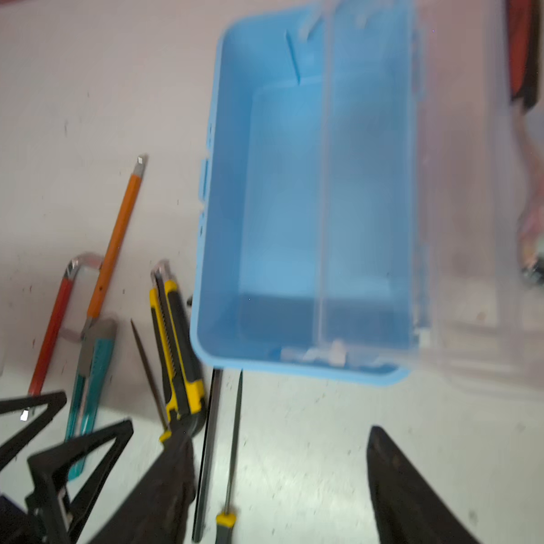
tool-frame planar end effector move to the screwdriver at (226, 518) - 3.8 cm left, 20.7 cm down.
the screwdriver at (226, 518) depth estimate - 26.1 cm.
